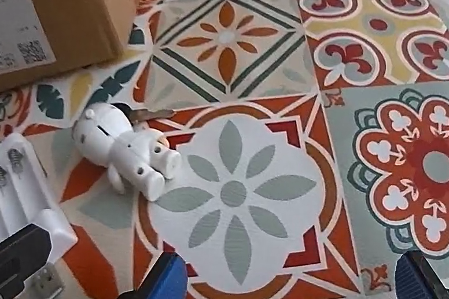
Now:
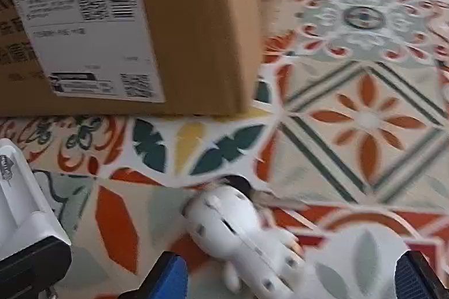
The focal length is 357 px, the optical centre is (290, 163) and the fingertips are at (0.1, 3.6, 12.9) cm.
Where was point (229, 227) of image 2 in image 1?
[103, 130]
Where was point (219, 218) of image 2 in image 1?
[95, 125]
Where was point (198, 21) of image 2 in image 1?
out of view
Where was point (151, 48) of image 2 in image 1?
[37, 16]
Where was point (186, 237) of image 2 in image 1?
[82, 161]
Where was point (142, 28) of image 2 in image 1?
[27, 1]
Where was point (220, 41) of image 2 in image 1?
out of view
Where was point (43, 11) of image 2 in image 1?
out of view
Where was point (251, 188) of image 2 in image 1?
[130, 109]
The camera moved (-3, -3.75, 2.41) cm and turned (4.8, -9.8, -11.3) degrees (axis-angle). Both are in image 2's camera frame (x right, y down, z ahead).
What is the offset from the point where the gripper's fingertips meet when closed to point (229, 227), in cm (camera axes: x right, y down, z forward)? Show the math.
Same point in image 1: (103, 130)
Lens distortion: too large to triangulate
Estimated depth ≈ 12.4 cm
Right of the camera = (x - centre x) * depth / focal length = (229 - 290) * 12.4 / 357 = -2.1 cm
Down from the camera = (y - centre y) * depth / focal length = (227 - 163) * 12.4 / 357 = 2.2 cm
From the fingertips = (right, down, depth) - fingertips = (-2.1, 2.2, 12.4) - (0.1, 3.6, 12.9) = (-2.2, -1.4, -0.5) cm
Would the fingertips close on that exact spot? maybe
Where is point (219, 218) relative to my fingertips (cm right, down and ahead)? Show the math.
Same point in image 1: (95, 125)
Lens distortion: too large to triangulate
Estimated depth ≈ 12.4 cm
Right of the camera = (x - centre x) * depth / focal length = (219 - 290) * 12.4 / 357 = -2.5 cm
Down from the camera = (y - centre y) * depth / focal length = (218 - 163) * 12.4 / 357 = 1.9 cm
From the fingertips = (right, down, depth) - fingertips = (-2.5, 1.9, 12.4) - (0.1, 3.6, 12.9) = (-2.6, -1.7, -0.5) cm
Would the fingertips close on that exact spot? maybe
